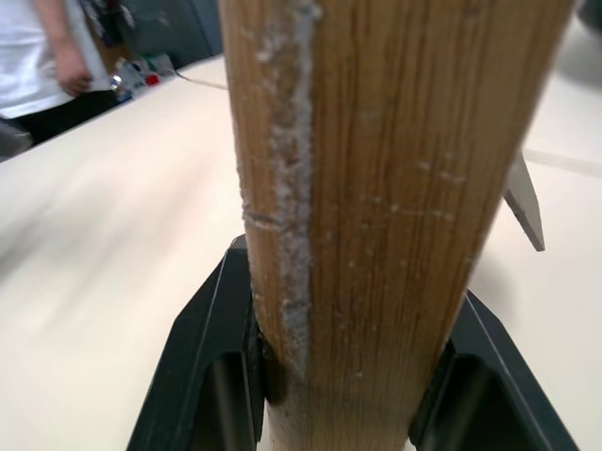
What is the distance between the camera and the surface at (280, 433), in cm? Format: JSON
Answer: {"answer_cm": 7}
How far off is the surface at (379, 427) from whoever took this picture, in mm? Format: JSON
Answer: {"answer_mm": 66}
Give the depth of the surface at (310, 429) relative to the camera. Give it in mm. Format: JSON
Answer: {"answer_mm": 67}
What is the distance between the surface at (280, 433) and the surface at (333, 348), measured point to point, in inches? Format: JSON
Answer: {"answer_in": 1}
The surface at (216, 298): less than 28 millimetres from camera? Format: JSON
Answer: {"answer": false}
